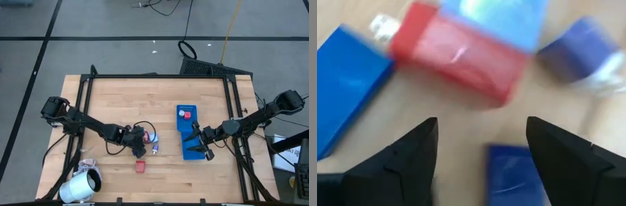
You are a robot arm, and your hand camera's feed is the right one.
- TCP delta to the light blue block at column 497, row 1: Right by 0.009 meters, up by 0.058 meters, forward by 0.029 meters
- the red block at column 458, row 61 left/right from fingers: Left by 0.011 meters
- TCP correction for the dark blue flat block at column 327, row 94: Left by 0.075 meters, up by 0.015 meters
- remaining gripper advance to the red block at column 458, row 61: 0.010 meters
